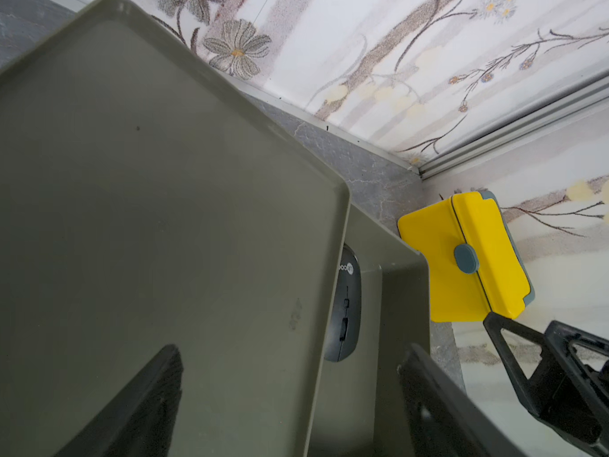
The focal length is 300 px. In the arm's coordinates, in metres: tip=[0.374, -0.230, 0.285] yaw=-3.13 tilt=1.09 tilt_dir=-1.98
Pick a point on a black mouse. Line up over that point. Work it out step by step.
Black mouse: at (342, 332)
Spot straight below the gripper: (205, 359)
Gap right in the image: about 0.127 m
Gap up in the image: about 0.017 m
Image right, in the arm's axes = (cos(yaw), sin(yaw)) = (cos(-3.13), sin(-3.13)) = (-1.000, -0.012)
Image up, in the arm's axes = (-sin(yaw), cos(yaw)) = (0.012, -1.000)
Move = gap right * image right + gap up * image up = 0.127 * (-1.000, -0.012) + 0.017 * (0.012, -1.000) = (-0.127, -0.019) m
Target = tip + move = (0.374, -0.230) + (-0.127, -0.019) = (0.247, -0.249) m
Distance to move = sqrt((-0.127)^2 + (-0.019)^2) = 0.128 m
Lined up already (within 0.02 m)? 0.128 >= 0.02, so no
